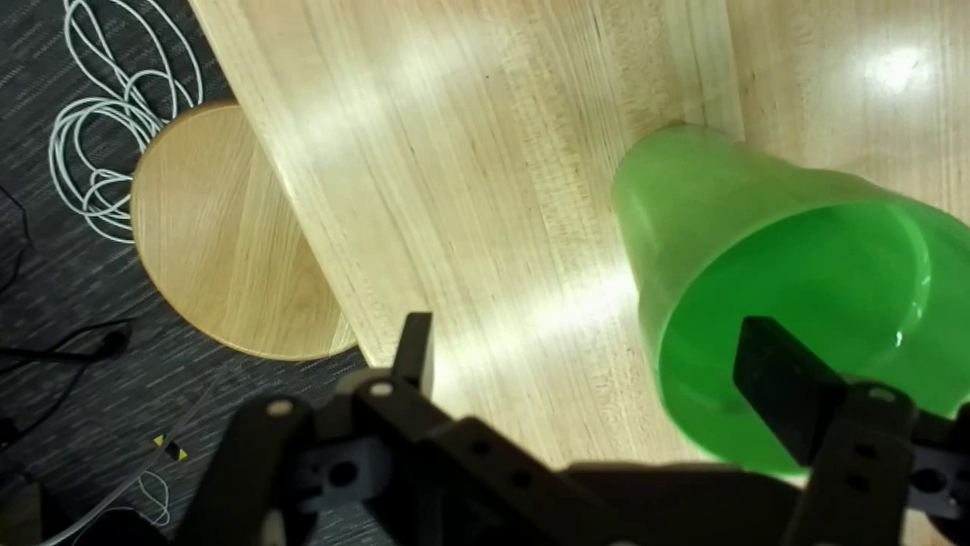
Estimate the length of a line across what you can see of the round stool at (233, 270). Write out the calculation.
True span ~ 30.7 cm
Edge pixels: (165, 127), (276, 359)
Span in the image = sqrt((276 - 165)**2 + (359 - 127)**2) = 257 px
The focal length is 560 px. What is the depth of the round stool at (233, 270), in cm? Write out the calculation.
Depth = focal length * true span / span in the image = 560 * 30.7 / 257 = 66.9 cm
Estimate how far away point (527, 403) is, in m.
0.357
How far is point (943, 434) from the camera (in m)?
0.111
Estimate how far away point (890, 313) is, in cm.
17.6
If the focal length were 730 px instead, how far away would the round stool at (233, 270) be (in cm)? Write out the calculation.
Depth = focal length * true span / span in the image = 730 * 30.7 / 257 = 87.2 cm
